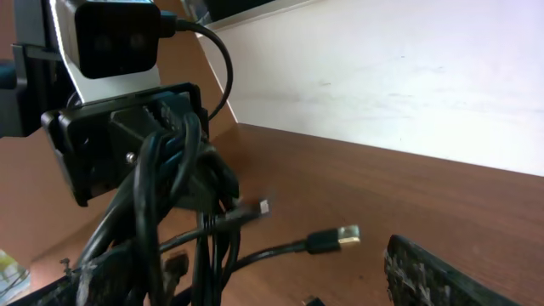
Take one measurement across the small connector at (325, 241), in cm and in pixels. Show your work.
Real size ~ 3.1 cm
Edges: (306, 245), (359, 235)
Size in the image = sqrt((359 - 306)**2 + (245 - 235)**2) = 54 px
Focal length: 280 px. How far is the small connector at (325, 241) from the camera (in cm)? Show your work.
Depth = focal length * real size / size in the image = 280 * 3.1 / 54 = 16.1 cm
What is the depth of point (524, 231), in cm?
40.5
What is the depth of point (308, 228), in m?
0.55
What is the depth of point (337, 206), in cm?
57.4
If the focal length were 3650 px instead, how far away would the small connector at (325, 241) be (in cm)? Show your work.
Depth = focal length * real size / size in the image = 3650 * 3.1 / 54 = 209.5 cm
